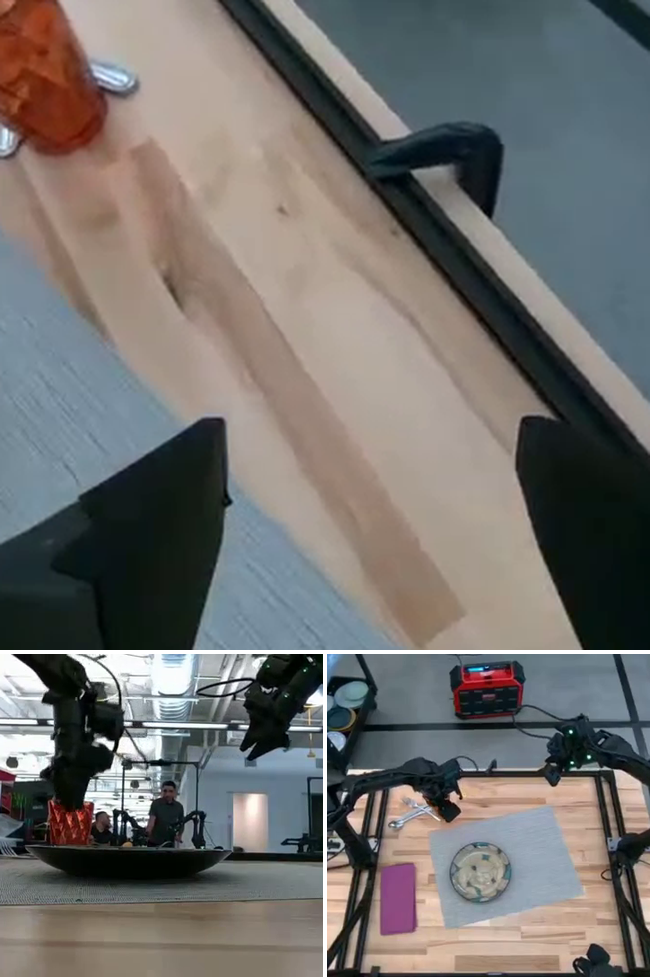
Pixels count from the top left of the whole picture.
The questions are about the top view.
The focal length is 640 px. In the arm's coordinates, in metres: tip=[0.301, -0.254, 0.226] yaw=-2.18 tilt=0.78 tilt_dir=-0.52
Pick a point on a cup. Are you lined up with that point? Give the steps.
Cup: pixel (14, 67)
Spot straight below the gripper: (383, 564)
Error right in the picture ≈ -0.206 m
Error up in the picture ≈ 0.269 m
Picture right, in the arm's axes = (cos(yaw), sin(yaw)) = (cos(-2.18), sin(-2.18)) = (-0.572, -0.820)
Picture up, in the arm's axes = (-sin(yaw), cos(yaw)) = (0.820, -0.572)
Move = error right × picture right + error up × picture up = -0.206 × (-0.572, -0.820) + 0.269 × (0.820, -0.572) = (0.338, 0.015) m
Goal = tip + move = (0.301, -0.254) + (0.338, 0.015) = (0.639, -0.239) m
Length of the move = √(0.338² + 0.015²) = 0.338 m
Lined up (within 0.02 m)? 0.338 ≥ 0.02, so no
